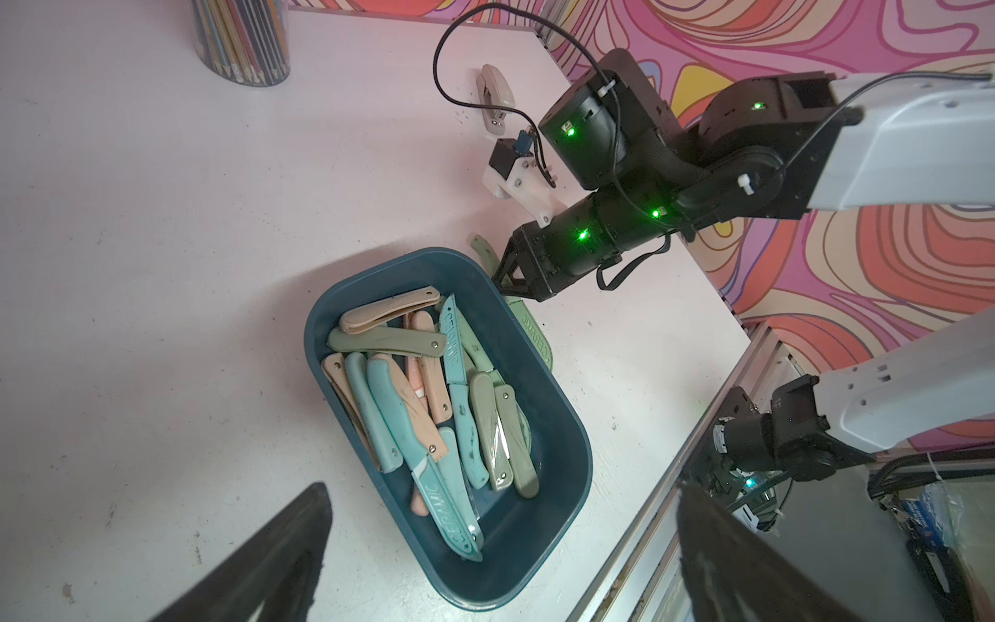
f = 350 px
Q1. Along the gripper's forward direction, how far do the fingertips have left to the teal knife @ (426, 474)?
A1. 12.6cm

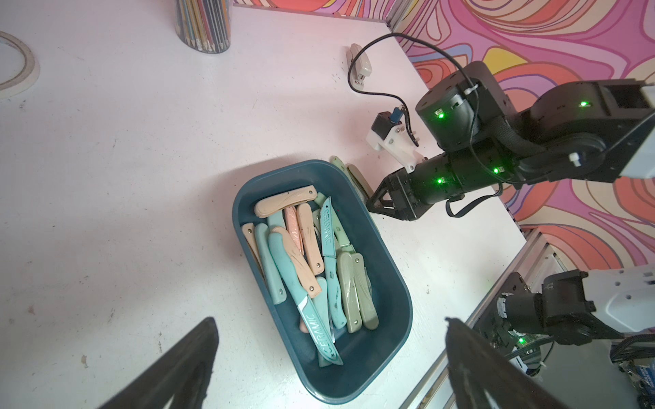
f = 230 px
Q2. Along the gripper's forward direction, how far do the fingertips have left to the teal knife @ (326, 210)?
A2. 23.4cm

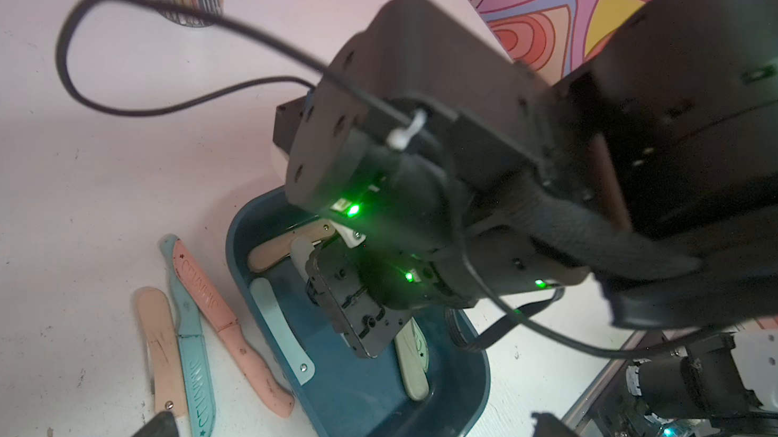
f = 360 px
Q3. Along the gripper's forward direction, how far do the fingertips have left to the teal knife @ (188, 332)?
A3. 15.9cm

